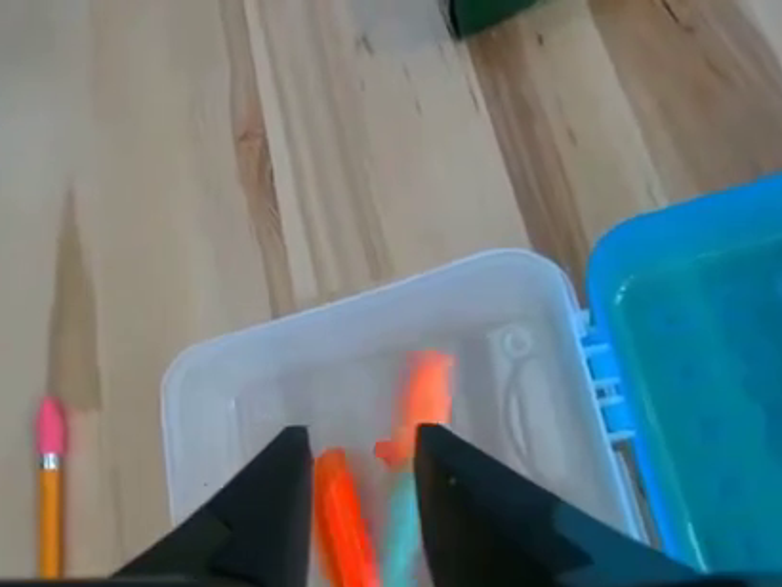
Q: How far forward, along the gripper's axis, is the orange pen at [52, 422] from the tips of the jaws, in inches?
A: ~5.6 in
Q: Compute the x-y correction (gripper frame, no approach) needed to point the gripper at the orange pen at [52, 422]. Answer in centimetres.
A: 12.3 cm to the left, then 6.9 cm down
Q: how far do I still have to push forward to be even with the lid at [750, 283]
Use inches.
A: ~3.2 in
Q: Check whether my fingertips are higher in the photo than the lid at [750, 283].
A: no
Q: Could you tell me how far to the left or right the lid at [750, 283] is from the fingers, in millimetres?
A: 120 mm to the right
